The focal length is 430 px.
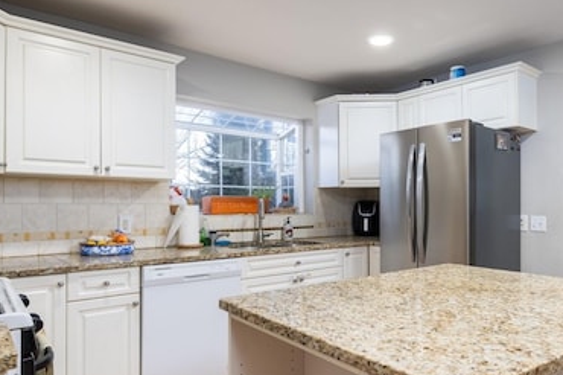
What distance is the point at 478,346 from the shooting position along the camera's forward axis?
0.78 metres

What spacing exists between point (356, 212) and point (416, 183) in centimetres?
113

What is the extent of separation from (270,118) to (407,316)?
300cm

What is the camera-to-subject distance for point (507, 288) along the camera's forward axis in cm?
137

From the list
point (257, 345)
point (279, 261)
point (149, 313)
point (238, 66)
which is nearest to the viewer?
point (257, 345)

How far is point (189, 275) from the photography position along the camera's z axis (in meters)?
2.60

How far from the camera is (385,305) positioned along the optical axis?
3.86 ft

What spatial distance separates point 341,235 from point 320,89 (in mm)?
1386

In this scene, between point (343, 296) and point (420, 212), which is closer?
point (343, 296)

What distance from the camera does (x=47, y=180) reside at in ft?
9.20

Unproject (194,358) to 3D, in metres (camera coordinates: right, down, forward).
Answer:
(-0.50, 1.02, 2.59)

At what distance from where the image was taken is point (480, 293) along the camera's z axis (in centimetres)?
131

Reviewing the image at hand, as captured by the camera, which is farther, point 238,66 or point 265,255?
point 238,66

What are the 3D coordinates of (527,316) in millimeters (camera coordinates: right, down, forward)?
(635, 332, 1004)

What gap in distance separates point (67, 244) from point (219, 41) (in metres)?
1.64

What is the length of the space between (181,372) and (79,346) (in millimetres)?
569

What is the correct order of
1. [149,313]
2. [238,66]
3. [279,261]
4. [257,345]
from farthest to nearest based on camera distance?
[238,66] > [279,261] > [149,313] > [257,345]

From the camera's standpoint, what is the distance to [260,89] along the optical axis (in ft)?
12.1

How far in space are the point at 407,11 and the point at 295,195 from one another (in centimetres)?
193

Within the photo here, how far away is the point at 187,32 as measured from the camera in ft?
9.97

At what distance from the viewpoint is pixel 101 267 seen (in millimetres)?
2354

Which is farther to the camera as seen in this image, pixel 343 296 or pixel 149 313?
pixel 149 313

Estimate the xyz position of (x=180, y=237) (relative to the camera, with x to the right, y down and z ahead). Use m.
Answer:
(-0.66, 0.35, 3.04)
